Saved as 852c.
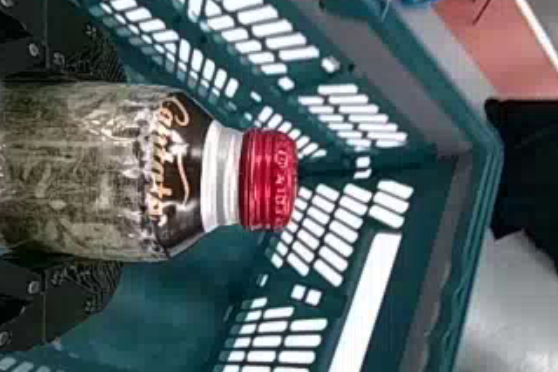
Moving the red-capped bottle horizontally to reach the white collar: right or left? Right
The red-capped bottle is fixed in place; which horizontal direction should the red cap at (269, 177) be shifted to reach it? Left
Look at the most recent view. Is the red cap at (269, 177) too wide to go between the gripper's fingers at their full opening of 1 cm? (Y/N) Y
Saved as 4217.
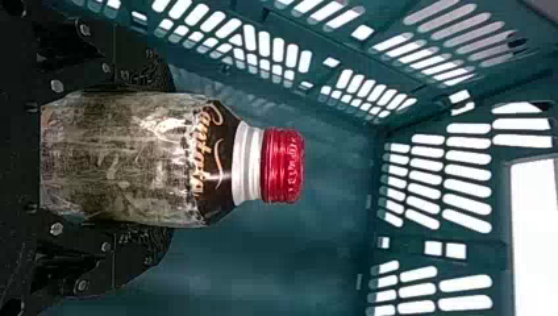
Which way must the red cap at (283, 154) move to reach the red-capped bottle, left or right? Left
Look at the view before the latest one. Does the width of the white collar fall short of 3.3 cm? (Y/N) Y
